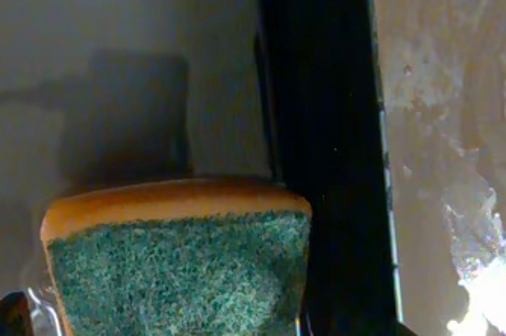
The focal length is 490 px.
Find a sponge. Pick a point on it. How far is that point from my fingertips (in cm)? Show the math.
Where the fingertips would meet: at (180, 317), depth ≈ 9.5 cm
Sponge: at (176, 255), depth ≈ 9.1 cm
Forward = object depth − fingertip depth = 9.1 − 9.5 = -0.4 cm
Right of the fingertips ≈ -0.1 cm
Down from the fingertips ≈ -1.3 cm
Total distance = √(forward² + right² + down²) = √((-0.4)² + (-0.1)² + (-1.3)²) = 1.4 cm
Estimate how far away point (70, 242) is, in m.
0.090
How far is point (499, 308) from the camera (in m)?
0.133
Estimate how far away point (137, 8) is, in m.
0.113
